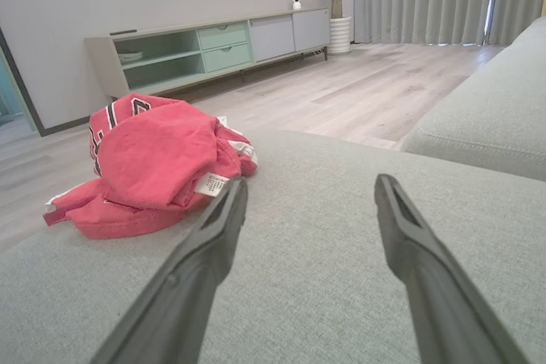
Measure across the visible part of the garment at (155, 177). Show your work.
Actual size ≈ 15.9 cm
Edge pixels: (126, 235), (191, 106)
Apparent size = sqrt((191 - 126)^2 + (235 - 106)^2) = 144 px
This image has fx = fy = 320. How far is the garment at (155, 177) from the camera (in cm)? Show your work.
Depth = focal length * actual size / apparent size = 320 * 15.9 / 144 = 35.3 cm
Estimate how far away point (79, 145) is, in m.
1.684
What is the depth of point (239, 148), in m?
0.395
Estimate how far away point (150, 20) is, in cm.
218.0
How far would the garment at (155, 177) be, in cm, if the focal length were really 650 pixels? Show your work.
Depth = focal length * actual size / apparent size = 650 * 15.9 / 144 = 71.8 cm
